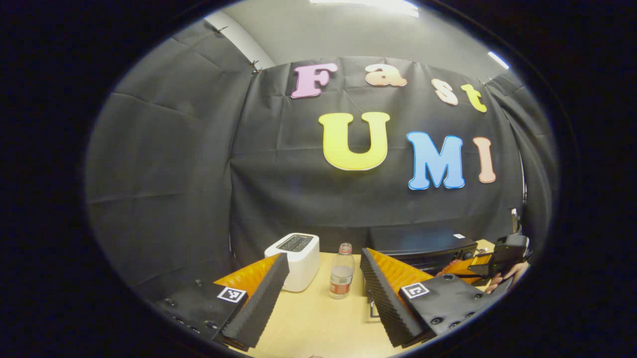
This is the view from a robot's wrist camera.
For this image, determine the depth of the white toaster located at (295, 261). Answer in cm. Format: JSON
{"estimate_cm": 38.8}
For this image, determine the depth of the spot at pixel (255, 218). Answer in cm. Format: JSON
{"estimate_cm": 80.8}
For this image, determine the depth of the black oven located at (422, 244). Answer in cm. Format: JSON
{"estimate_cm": 36.8}
For this image, determine the depth of the spot at pixel (412, 103). Answer in cm. Format: JSON
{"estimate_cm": 66.8}
For this image, determine the depth of the spot at pixel (335, 179). Answer in cm. Format: JSON
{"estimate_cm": 73.3}
For this image, determine the depth of the spot at pixel (377, 188). Answer in cm. Format: JSON
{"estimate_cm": 69.6}
